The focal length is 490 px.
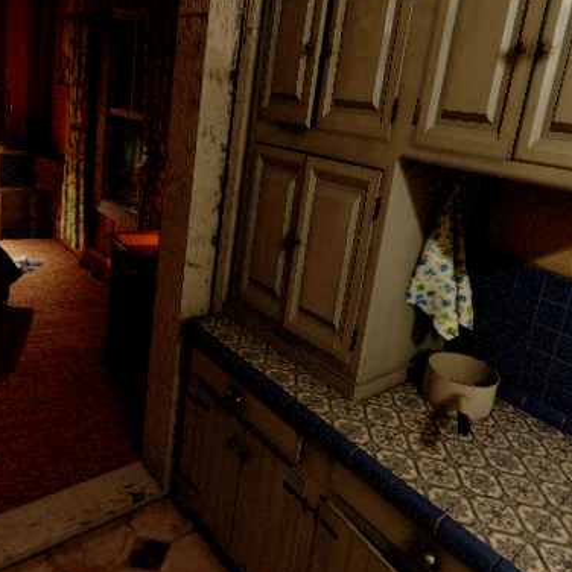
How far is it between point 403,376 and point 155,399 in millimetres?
1072

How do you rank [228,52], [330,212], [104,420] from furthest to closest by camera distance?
[104,420], [228,52], [330,212]

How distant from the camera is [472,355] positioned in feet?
5.57

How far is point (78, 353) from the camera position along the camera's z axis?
3.18 meters

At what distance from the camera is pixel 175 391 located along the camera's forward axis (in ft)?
6.67

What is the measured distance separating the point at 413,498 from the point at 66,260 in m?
4.31

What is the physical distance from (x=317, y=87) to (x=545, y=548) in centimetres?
157

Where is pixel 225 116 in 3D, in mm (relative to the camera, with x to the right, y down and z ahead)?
(-215, -623, 1724)

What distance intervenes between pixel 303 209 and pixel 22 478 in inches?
65.7

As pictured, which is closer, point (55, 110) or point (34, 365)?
point (34, 365)

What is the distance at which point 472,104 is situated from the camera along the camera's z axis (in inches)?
41.9

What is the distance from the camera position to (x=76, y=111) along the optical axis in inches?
159

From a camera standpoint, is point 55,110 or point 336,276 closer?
point 336,276

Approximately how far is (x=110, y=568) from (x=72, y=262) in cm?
335

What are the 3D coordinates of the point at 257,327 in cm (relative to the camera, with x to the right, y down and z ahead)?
(-10, 14, 182)

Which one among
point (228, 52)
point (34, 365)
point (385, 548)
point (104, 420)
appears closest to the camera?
point (385, 548)

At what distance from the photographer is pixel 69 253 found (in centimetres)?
491

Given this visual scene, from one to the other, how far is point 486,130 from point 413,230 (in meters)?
0.41

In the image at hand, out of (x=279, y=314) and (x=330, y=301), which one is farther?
(x=279, y=314)

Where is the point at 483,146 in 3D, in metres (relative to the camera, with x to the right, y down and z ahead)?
(0.46, -0.32, 1.06)

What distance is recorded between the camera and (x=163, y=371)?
2069 millimetres

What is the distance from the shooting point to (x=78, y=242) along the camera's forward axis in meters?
4.33

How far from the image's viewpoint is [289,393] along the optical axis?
4.92 ft
